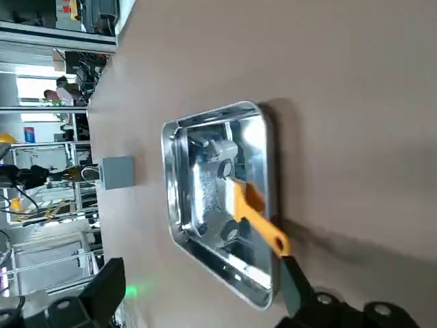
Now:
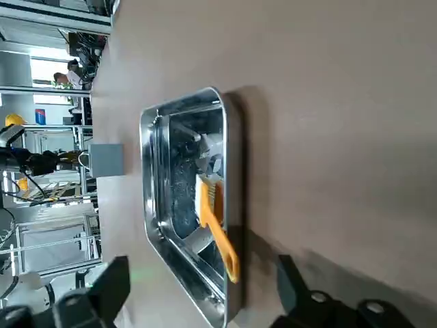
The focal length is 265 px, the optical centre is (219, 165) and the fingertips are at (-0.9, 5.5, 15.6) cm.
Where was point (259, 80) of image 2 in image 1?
[290, 93]
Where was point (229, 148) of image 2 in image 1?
[267, 150]
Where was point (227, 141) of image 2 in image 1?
[266, 144]
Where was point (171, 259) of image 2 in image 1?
[199, 256]
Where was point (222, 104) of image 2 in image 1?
[259, 113]
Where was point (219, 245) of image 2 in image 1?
[262, 232]
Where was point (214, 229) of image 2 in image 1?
[255, 220]
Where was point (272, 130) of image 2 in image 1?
[305, 135]
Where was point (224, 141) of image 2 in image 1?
[263, 145]
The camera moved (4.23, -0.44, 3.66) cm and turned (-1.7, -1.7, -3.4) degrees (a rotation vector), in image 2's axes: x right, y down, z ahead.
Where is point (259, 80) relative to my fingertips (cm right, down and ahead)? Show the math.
Same point in image 1: (290, 93)
Lens distortion: small
Corrected for the turn = (290, 93) rotated by (1.7, 1.7, 3.4) degrees = (304, 88)
Disparity in x = 304 - 259 = 45 px
Pixels from centre = 304 - 219 = 85 px
Depth = (focal length × move right - pixels from centre × move ahead) / disparity = (265 × 4.23 - 85 × 3.66) / 45 = (1120.95 - 311.1) / 45 = 809.85 / 45 = 18.0 cm
Right of the camera = (x - centre x) × depth / focal length = (259 - 219) × 18.0 / 265 = 2.7 cm
Down from the camera = (y - centre y) × depth / focal length = (80 - 165) × 18.0 / 265 = -5.8 cm
Offset = (right, down, depth) - fingertips = (2.7, -5.8, 18.0) - (-0.9, 5.5, 15.6) = (3.6, -11.3, 2.4) cm
Is that point where the fingertips would close? no
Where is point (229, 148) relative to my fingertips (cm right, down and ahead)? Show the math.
Same point in image 1: (267, 150)
Lens distortion: small
Corrected for the turn = (267, 150) rotated by (1.7, 1.7, 3.4) degrees = (276, 145)
Disparity in x = 276 - 229 = 47 px
Pixels from centre = 276 - 219 = 57 px
Depth = (focal length × move right - pixels from centre × move ahead) / disparity = (265 × 4.23 - 57 × 3.66) / 47 = (1120.95 - 208.62) / 47 = 912.33 / 47 = 19.4 cm
Right of the camera = (x - centre x) × depth / focal length = (229 - 219) × 19.4 / 265 = 0.7 cm
Down from the camera = (y - centre y) × depth / focal length = (148 - 165) × 19.4 / 265 = -1.2 cm
Offset = (right, down, depth) - fingertips = (0.7, -1.2, 19.4) - (-0.9, 5.5, 15.6) = (1.6, -6.7, 3.8) cm
Is that point where the fingertips would close? no
